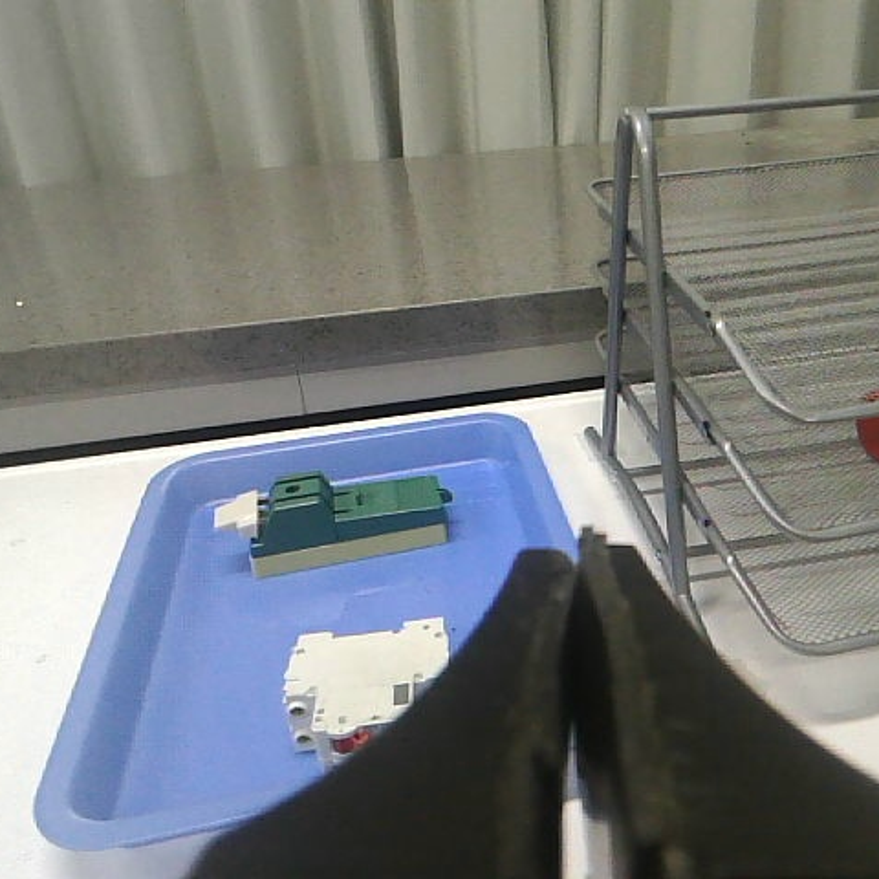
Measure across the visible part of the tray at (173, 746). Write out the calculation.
Real size ≈ 36.5 cm
Edges: (35, 804), (477, 416)
Apparent size = √((477 − 35)² + (804 − 416)²) = 588 px
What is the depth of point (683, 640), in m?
0.089
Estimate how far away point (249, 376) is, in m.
0.710
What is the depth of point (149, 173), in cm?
112.4
